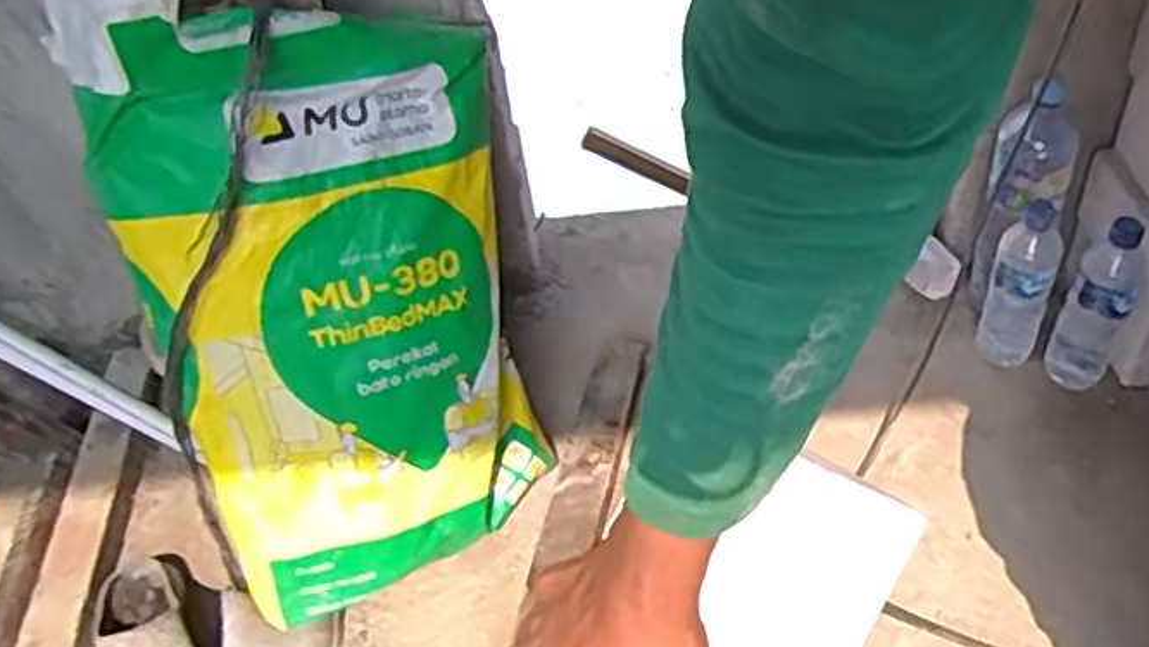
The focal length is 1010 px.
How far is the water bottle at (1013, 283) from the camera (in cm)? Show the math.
Endpoints: (1046, 199), (994, 365)
Real size ≈ 19.9 cm
Size in pixels = √((1046 − 994)² + (365 − 199)²) = 174 px
Distance from the camera = focal length × real size ÷ size in pixels = 1010 × 19.9 ÷ 174 = 115.5 cm
